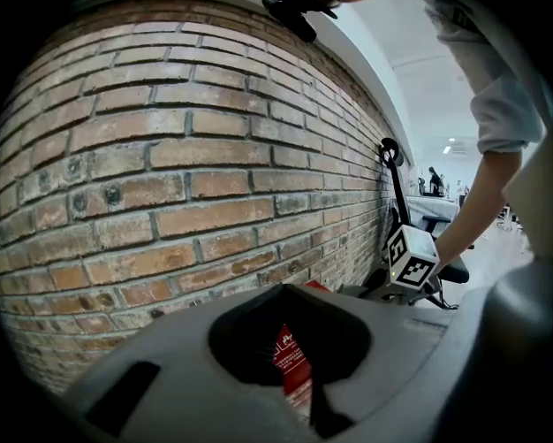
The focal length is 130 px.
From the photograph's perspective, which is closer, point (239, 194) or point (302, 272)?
point (239, 194)

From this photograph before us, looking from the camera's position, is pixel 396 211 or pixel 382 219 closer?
pixel 396 211

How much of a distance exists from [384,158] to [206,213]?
42.60 inches

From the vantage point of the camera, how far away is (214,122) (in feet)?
0.67

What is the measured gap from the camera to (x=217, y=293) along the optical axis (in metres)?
0.26

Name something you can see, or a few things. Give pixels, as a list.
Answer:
- box (290, 358)

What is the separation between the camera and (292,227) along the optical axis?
0.35m

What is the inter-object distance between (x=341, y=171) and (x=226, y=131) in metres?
0.41

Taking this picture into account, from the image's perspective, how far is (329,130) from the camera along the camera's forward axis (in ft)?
1.26

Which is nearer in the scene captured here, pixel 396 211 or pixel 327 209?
pixel 327 209

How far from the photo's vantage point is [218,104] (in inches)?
7.88

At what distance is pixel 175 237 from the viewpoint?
0.668 ft

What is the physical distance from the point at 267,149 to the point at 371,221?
747 mm

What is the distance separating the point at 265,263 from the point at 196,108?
1.191 ft

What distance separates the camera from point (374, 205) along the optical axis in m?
0.70

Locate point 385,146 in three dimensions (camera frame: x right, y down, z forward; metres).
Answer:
(0.724, -0.502, 0.666)

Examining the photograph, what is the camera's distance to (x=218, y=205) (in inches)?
9.46

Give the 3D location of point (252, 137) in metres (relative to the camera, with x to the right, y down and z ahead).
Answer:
(-0.052, -0.178, 0.253)
